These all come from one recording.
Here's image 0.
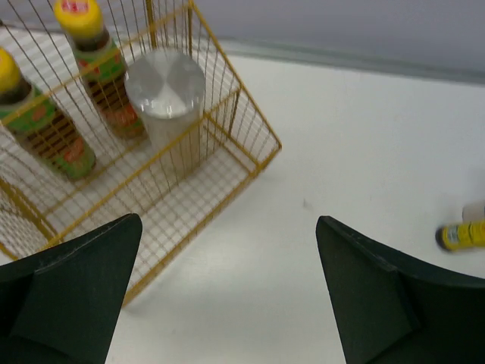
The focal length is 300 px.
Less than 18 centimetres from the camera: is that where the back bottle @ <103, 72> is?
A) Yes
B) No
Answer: B
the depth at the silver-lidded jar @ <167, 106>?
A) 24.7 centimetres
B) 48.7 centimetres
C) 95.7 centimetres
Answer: A
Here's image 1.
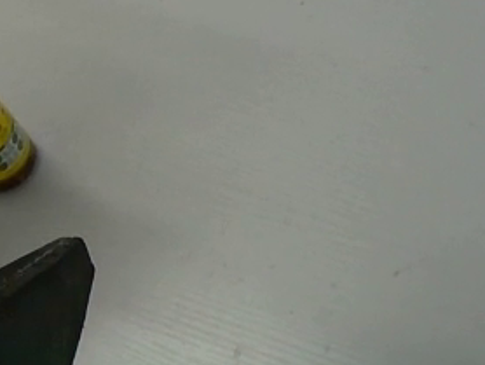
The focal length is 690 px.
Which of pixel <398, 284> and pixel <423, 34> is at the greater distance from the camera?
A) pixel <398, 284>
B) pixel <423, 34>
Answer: B
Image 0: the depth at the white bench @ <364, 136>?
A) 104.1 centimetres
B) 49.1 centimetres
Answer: B
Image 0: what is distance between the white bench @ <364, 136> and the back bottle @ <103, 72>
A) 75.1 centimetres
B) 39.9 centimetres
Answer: B
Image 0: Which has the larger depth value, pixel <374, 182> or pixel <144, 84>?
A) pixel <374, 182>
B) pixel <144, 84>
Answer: A
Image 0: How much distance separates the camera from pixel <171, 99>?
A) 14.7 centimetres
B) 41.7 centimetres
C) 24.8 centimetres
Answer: C
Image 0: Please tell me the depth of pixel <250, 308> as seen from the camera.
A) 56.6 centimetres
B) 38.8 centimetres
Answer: B
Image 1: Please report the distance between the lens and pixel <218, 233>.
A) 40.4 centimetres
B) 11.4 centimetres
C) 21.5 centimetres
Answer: A
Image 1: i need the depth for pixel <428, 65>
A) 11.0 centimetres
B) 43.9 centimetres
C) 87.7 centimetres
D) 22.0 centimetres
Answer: B
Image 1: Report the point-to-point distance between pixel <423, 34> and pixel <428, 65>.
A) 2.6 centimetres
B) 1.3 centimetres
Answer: A
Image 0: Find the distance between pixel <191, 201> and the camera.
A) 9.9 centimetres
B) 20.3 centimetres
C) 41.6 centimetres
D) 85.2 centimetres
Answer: C
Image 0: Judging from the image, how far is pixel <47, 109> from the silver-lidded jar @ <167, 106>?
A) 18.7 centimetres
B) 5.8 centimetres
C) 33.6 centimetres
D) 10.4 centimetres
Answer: D
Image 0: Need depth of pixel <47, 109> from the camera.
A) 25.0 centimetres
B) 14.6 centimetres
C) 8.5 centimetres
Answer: A
